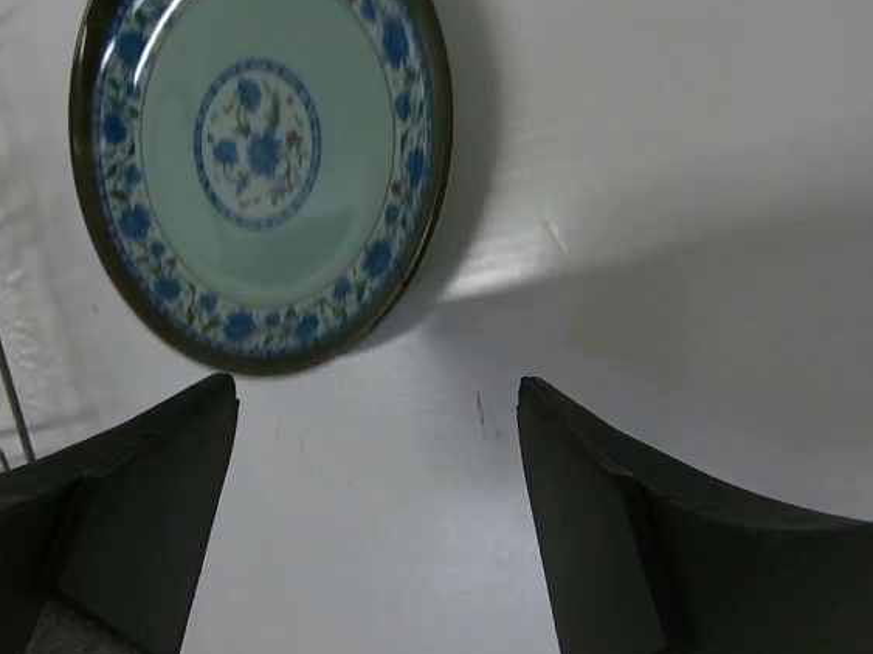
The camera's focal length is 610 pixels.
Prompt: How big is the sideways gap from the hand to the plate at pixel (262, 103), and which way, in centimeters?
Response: left: 3.8

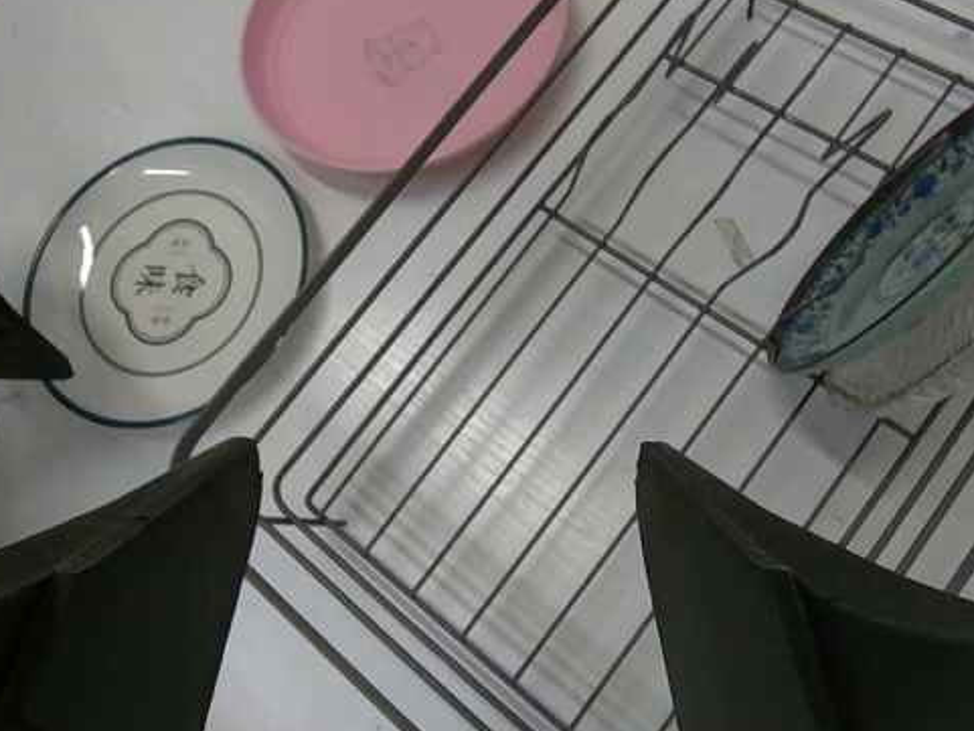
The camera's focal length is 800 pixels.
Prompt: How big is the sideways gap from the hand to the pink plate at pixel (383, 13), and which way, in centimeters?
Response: left: 5.4

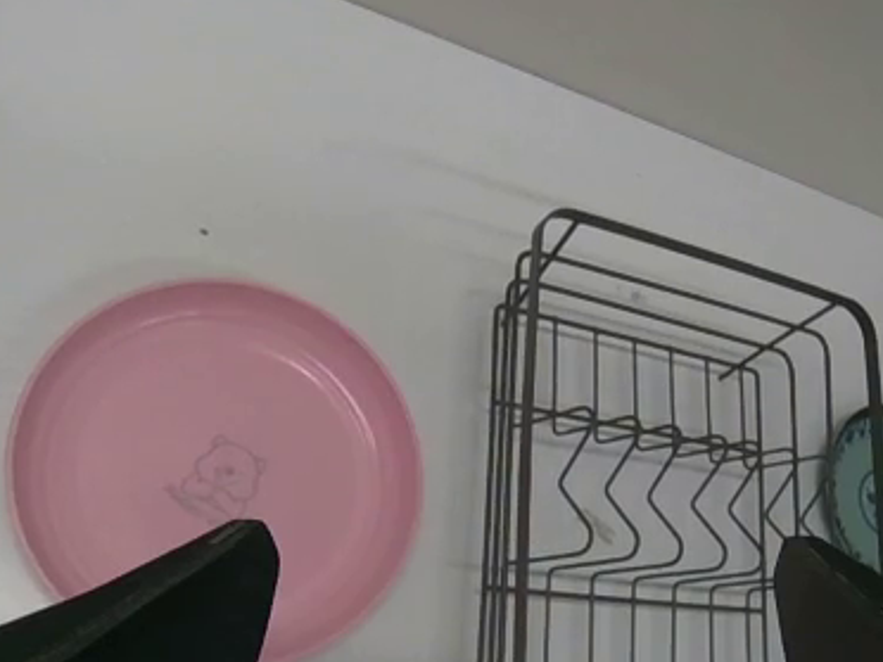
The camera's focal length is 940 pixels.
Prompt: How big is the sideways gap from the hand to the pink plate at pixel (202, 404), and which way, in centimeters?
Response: left: 17.9

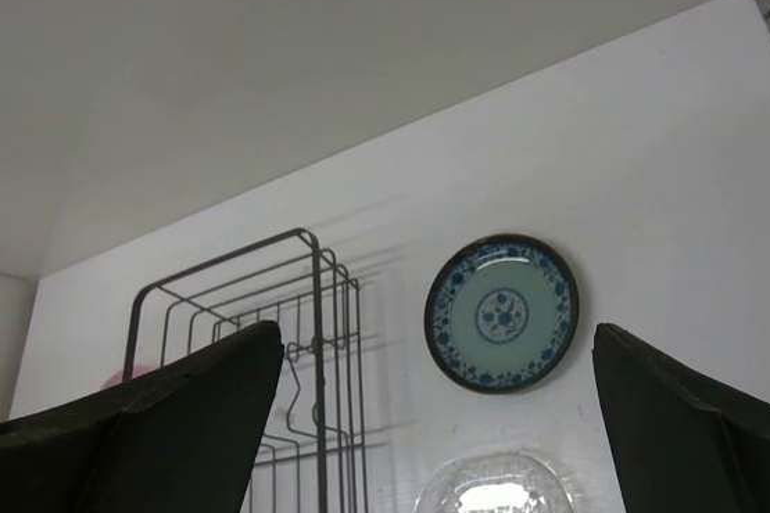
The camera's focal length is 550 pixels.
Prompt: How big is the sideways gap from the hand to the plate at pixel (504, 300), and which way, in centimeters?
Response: right: 4.9

